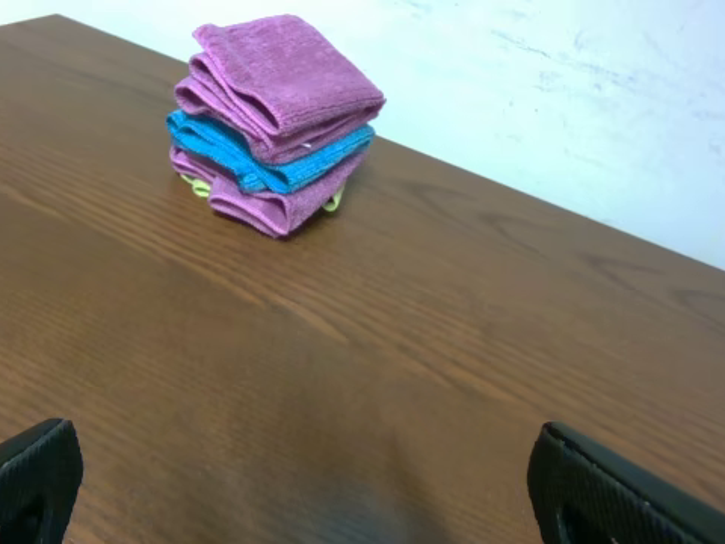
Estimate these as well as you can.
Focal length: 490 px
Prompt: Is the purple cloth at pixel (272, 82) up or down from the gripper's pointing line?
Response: To aim directly at the purple cloth at pixel (272, 82), the end effector must shift, in its own frame, up.

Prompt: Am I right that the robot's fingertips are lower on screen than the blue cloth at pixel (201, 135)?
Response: Yes.

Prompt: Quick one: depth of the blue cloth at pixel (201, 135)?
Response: The blue cloth at pixel (201, 135) appears at a camera distance of 36.4 cm.

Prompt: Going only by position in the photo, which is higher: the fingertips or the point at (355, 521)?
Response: The fingertips are higher in the photo.

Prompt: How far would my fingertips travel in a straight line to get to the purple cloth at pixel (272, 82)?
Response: The distance from the fingertips to the purple cloth at pixel (272, 82) is 30.8 cm.

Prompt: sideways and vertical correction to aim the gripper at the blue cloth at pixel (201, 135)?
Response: The lateral and vertical move bringing the gripper in line with the blue cloth at pixel (201, 135) is 7.5 cm to the left and 0.4 cm up.

